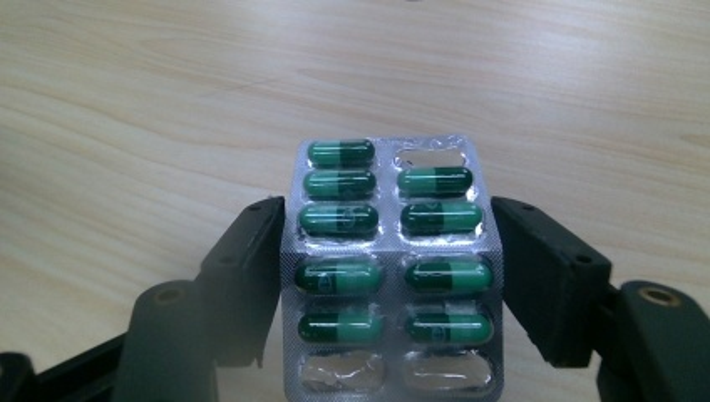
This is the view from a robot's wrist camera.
Point (86, 325) is it farther from camera than the wooden table at (168, 101)? -> No.
If you stretched a string from point (391, 354) straight to point (91, 201), how long would it be? Answer in cm. Leave out the unit. -> 16
How far off is point (267, 176) from whoever took this picture? Answer in cm. Leave out the unit. -> 16
What's the 3D distance the wooden table at (168, 101) to point (257, 163)? Answer in cm. Leave out the unit. -> 7
Depth order question: does point (391, 354) come after point (257, 163) going away from the camera? -> No.
Where along the depth axis is point (39, 293), counting from the camera? Answer in cm. Leave out the unit. -> 15
